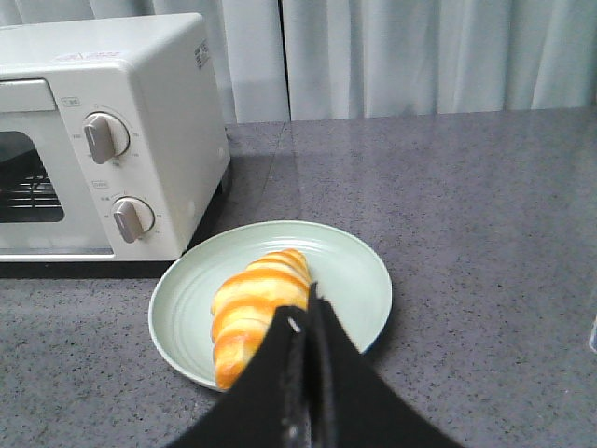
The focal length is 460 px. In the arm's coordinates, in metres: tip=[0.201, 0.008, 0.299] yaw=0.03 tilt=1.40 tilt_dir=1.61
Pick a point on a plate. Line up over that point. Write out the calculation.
Plate: pixel (345, 272)
Spot straight below the gripper: below the picture
Offset right in the picture ≈ 0.022 m
Offset up in the picture ≈ 0.244 m
Picture right, in the arm's axes = (cos(yaw), sin(yaw)) = (cos(0.03), sin(0.03)) = (1.000, 0.030)
Picture up, in the arm's axes = (-sin(yaw), cos(yaw)) = (-0.030, 1.000)
Move = offset right × picture right + offset up × picture up = 0.022 × (1.000, 0.030) + 0.244 × (-0.030, 1.000) = (0.015, 0.245) m
Target = tip + move = (0.201, 0.008) + (0.015, 0.245) = (0.216, 0.253) m
Length of the move = √(0.015² + 0.245²) = 0.245 m
Lined up before moving (within 0.02 m)? 0.245 ≥ 0.02, so no
